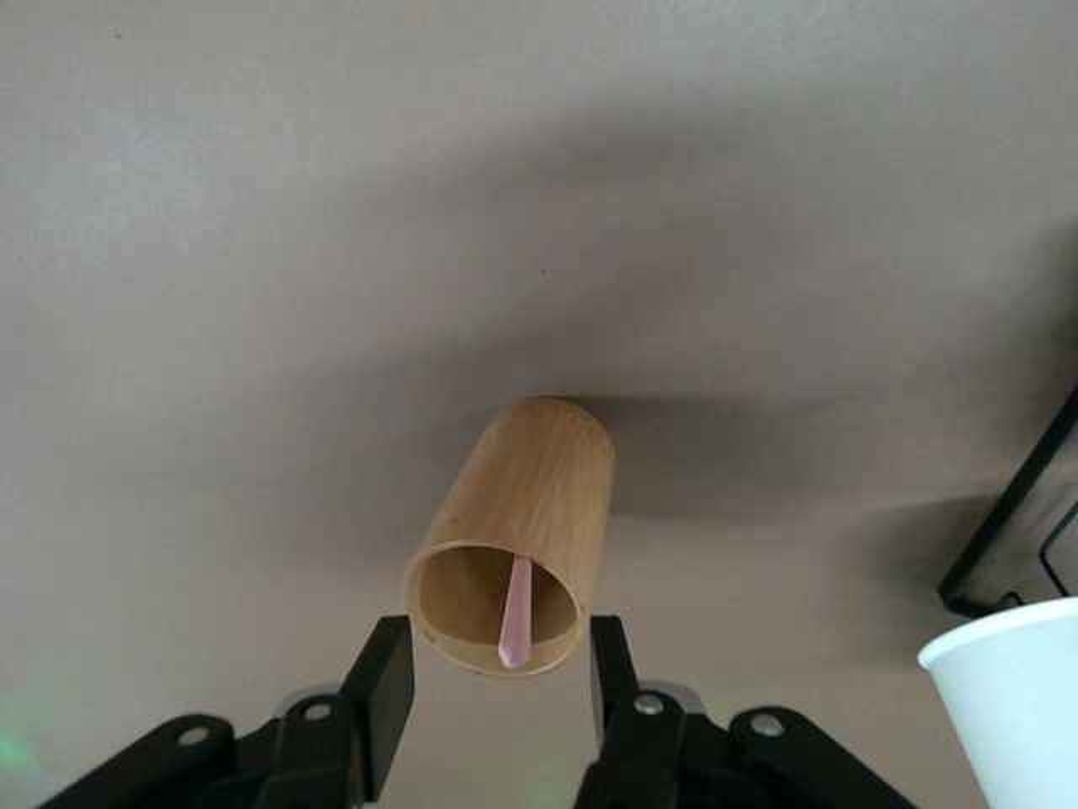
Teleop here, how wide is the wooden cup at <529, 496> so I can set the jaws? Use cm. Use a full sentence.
The wooden cup at <529, 496> measures 7.6 cm across.
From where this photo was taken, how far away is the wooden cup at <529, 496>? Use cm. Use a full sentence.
The wooden cup at <529, 496> has a depth from the camera of 29.0 cm.
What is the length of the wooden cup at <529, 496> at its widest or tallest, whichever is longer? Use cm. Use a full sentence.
Based on the photo, the length of the wooden cup at <529, 496> is estimated at 14.3 cm.
